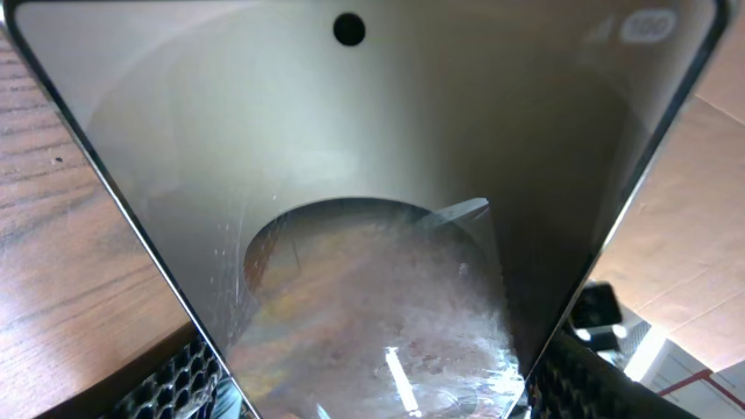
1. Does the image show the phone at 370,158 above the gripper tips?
Yes.
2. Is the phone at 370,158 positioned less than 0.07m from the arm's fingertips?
Yes.
